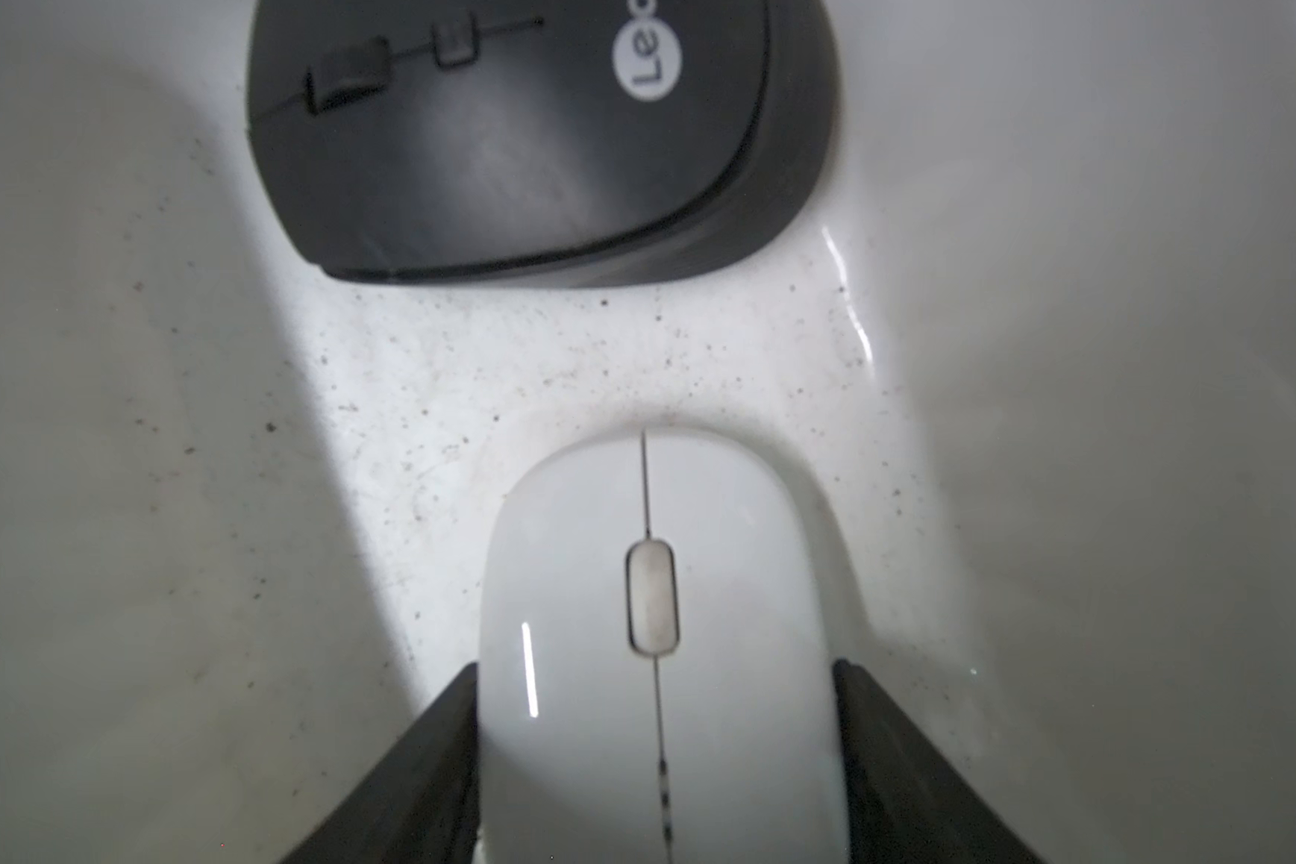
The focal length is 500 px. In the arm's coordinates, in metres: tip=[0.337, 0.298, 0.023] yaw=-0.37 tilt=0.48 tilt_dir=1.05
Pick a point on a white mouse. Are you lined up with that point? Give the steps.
White mouse: pixel (661, 750)
Where the gripper would land: (668, 698)
Gap right in the image ≈ -0.003 m
Gap up in the image ≈ 0.004 m
Image right, in the arm's axes = (cos(yaw), sin(yaw)) = (cos(-0.37), sin(-0.37)) = (0.932, -0.362)
Image up, in the arm's axes = (-sin(yaw), cos(yaw)) = (0.362, 0.932)
Move = gap right · image right + gap up · image up = -0.003 · (0.932, -0.362) + 0.004 · (0.362, 0.932) = (-0.001, 0.005) m
New position = tip + move = (0.337, 0.298) + (-0.001, 0.005) = (0.336, 0.303) m
Distance to move = √((-0.001)² + 0.005²) = 0.005 m
Lined up (within 0.02 m)? 0.005 < 0.02, so yes
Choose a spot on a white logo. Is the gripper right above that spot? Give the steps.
White logo: pixel (646, 41)
Where the gripper would land: (668, 698)
Gap right in the image ≈ -0.006 m
Gap up in the image ≈ 0.098 m
Image right, in the arm's axes = (cos(yaw), sin(yaw)) = (cos(-0.37), sin(-0.37)) = (0.932, -0.362)
Image up, in the arm's axes = (-sin(yaw), cos(yaw)) = (0.362, 0.932)
Move = gap right · image right + gap up · image up = -0.006 · (0.932, -0.362) + 0.098 · (0.362, 0.932) = (0.030, 0.094) m
New position = tip + move = (0.337, 0.298) + (0.030, 0.094) = (0.367, 0.392) m
Distance to move = √(0.030² + 0.094²) = 0.099 m
Lined up (within 0.02 m)? 0.099 ≥ 0.02, so no
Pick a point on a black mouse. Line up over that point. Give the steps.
Black mouse: pixel (532, 125)
Where the gripper would land: (668, 698)
Gap right in the image ≈ -0.023 m
Gap up in the image ≈ 0.089 m
Image right, in the arm's axes = (cos(yaw), sin(yaw)) = (cos(-0.37), sin(-0.37)) = (0.932, -0.362)
Image up, in the arm's axes = (-sin(yaw), cos(yaw)) = (0.362, 0.932)
Move = gap right · image right + gap up · image up = -0.023 · (0.932, -0.362) + 0.089 · (0.362, 0.932) = (0.011, 0.091) m
New position = tip + move = (0.337, 0.298) + (0.011, 0.091) = (0.348, 0.389) m
Distance to move = √(0.011² + 0.091²) = 0.092 m
Lined up before moving (within 0.02 m)? 0.092 ≥ 0.02, so no
